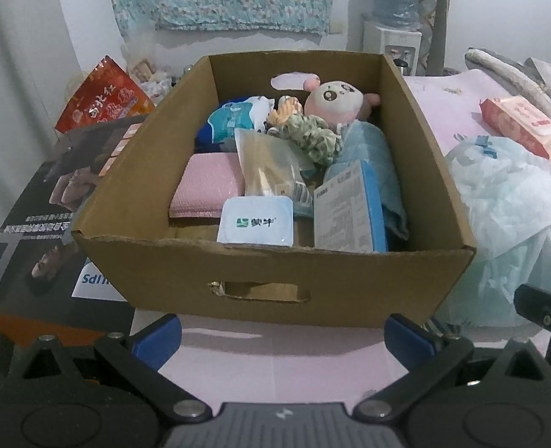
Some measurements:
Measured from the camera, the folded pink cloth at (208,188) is 34.4 cm away.
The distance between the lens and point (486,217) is 20.8 cm.
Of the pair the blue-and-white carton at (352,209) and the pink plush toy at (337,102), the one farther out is the pink plush toy.
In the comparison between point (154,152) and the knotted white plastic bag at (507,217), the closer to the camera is the knotted white plastic bag at (507,217).
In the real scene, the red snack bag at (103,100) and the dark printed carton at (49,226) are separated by 96.4 cm, point to point.
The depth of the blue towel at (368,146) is 34.5 cm.
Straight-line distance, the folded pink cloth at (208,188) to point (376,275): 21.8 cm.
